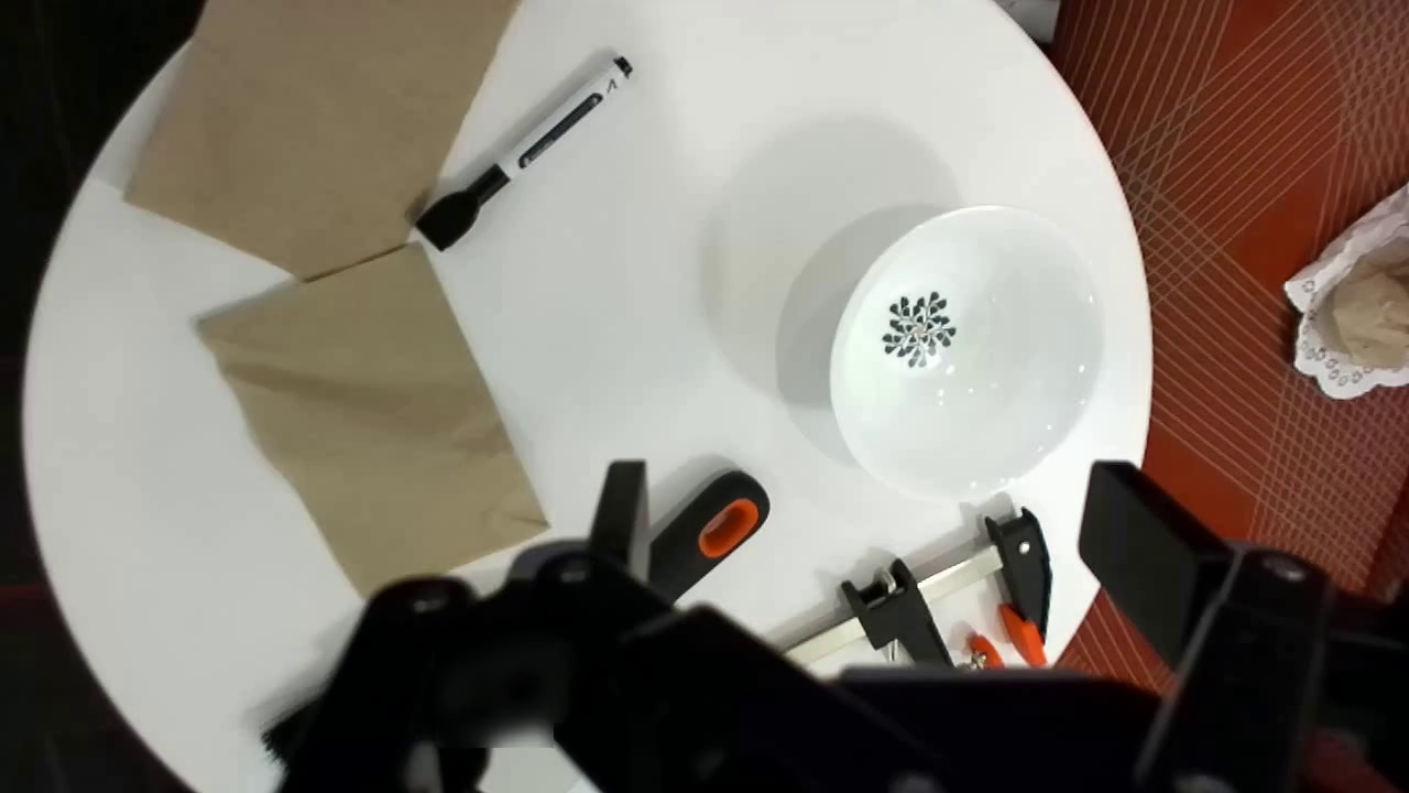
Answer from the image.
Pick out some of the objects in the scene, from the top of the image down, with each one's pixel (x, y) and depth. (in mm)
- brown paper napkin: [307, 138], 350 mm
- black and white marker: [449, 218], 365 mm
- white lace basket: [1308, 291], 826 mm
- crumpled brown paper: [1366, 316], 808 mm
- white bowl: [970, 348], 455 mm
- brown paper napkin: [361, 384], 385 mm
- black orange handle tool: [733, 507], 434 mm

